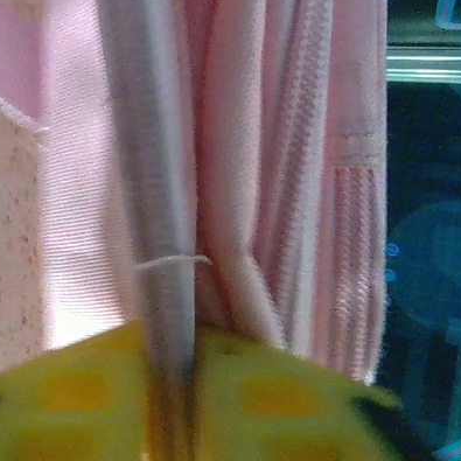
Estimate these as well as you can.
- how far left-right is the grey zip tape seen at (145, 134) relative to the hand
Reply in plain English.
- That's 0.005 m to the left.
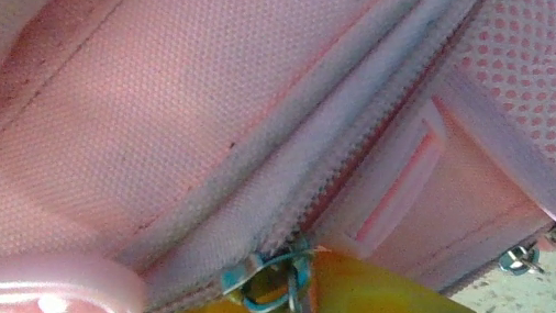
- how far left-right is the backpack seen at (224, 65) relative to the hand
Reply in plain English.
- That's 0.014 m to the left.
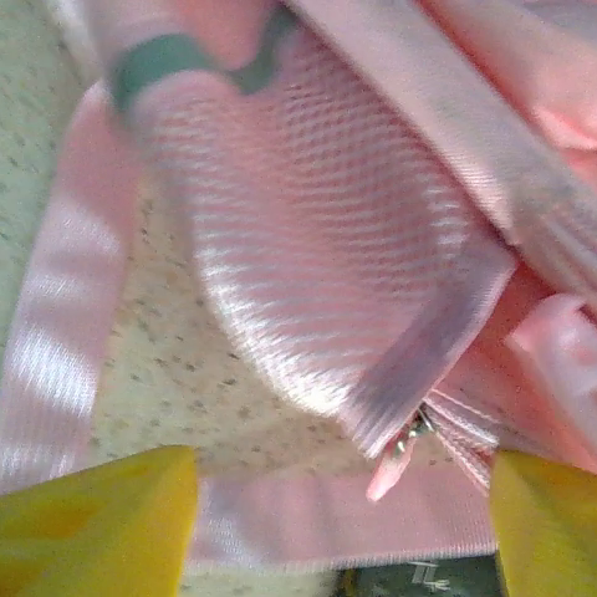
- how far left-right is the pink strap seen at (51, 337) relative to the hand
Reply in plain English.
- That's 0.088 m to the left.
